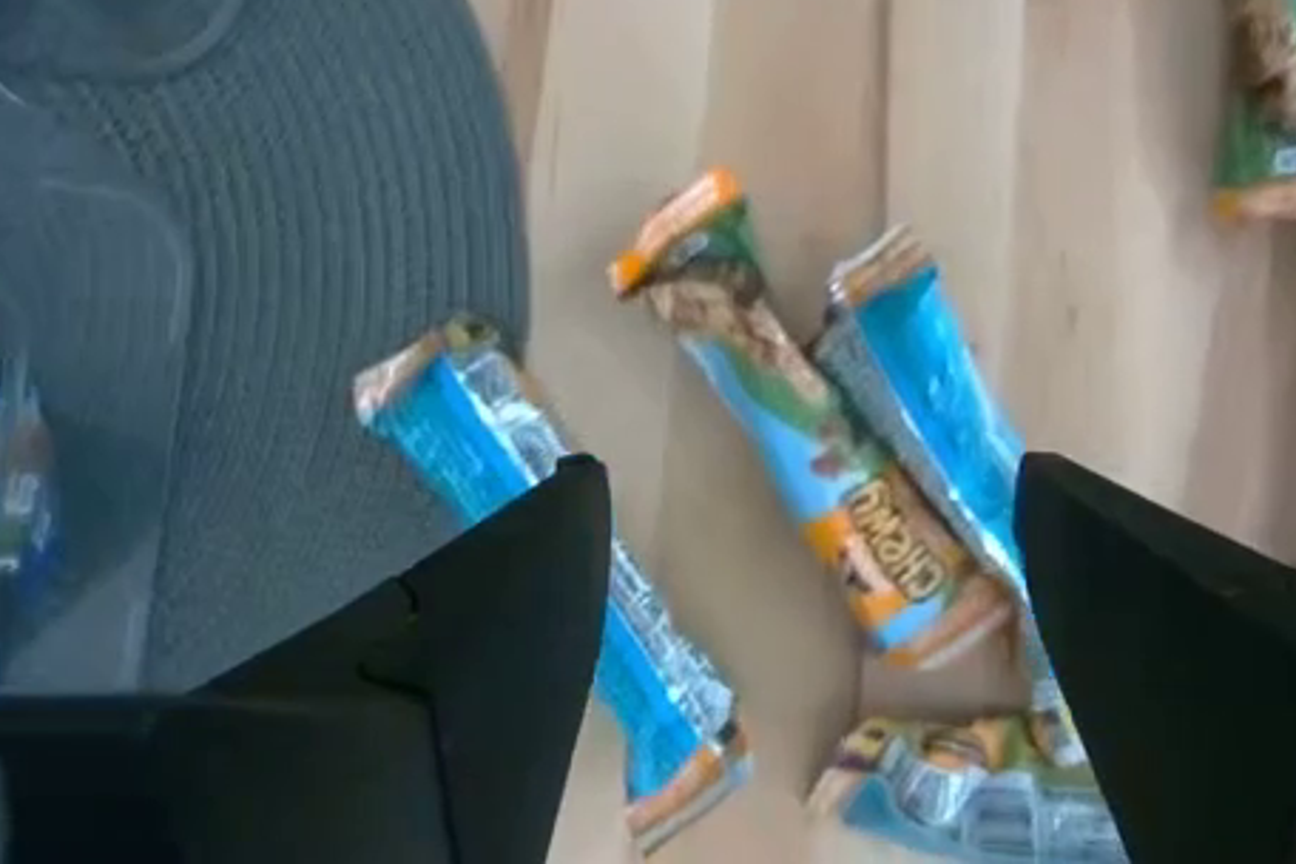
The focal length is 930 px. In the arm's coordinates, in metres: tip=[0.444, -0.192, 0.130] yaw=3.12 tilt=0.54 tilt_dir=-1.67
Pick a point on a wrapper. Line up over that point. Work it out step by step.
Wrapper: at (927, 603)
Where the gripper would land: (764, 504)
Offset right in the image ~ 0.040 m
Offset up in the image ~ -0.024 m
Image right, in the arm's axes = (cos(yaw), sin(yaw)) = (cos(3.12), sin(3.12)) = (-1.000, 0.022)
Image up, in the arm's axes = (-sin(yaw), cos(yaw)) = (-0.022, -1.000)
Move = offset right * image right + offset up * image up = 0.040 * (-1.000, 0.022) + (-0.024) * (-0.022, -1.000) = (-0.039, 0.025) m
Goal = tip + move = (0.444, -0.192) + (-0.039, 0.025) = (0.405, -0.167) m
Distance to move = sqrt((-0.039)**2 + 0.025**2) = 0.046 m
Lined up already (within 0.02 m)? 0.046 >= 0.02, so no
